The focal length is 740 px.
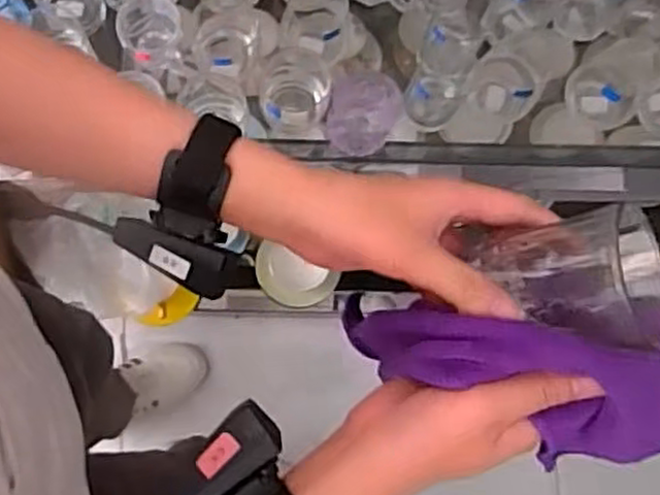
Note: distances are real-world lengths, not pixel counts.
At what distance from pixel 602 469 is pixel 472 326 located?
1.385 meters

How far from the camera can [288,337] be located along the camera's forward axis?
1.360 metres

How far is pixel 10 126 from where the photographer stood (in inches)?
14.41

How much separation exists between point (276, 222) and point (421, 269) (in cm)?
7.7

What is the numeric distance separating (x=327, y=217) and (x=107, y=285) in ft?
2.723

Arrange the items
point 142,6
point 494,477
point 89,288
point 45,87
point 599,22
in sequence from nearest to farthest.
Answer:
point 45,87 → point 142,6 → point 599,22 → point 89,288 → point 494,477

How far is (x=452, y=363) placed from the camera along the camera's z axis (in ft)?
1.208

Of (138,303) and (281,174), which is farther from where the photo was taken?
(138,303)

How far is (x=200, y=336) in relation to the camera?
54.07 inches

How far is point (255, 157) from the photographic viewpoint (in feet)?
1.256

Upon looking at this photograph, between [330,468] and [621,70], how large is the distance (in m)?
0.677

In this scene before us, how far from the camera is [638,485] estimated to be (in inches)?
60.59

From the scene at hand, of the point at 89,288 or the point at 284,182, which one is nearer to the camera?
the point at 284,182

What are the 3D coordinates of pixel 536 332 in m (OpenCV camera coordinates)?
(0.095, 0.039, 0.353)

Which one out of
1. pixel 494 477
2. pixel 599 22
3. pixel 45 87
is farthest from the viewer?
pixel 494 477

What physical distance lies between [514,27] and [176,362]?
2.538 feet

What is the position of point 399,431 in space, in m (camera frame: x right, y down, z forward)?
(0.033, 0.091, 0.370)

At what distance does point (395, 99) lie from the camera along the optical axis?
83.3cm

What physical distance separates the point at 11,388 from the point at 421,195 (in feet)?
0.980

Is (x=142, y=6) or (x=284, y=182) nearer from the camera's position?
(x=284, y=182)

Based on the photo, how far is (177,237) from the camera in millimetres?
403

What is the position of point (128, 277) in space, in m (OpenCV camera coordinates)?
(-0.314, 0.047, 1.119)

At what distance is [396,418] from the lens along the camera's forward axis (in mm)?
376
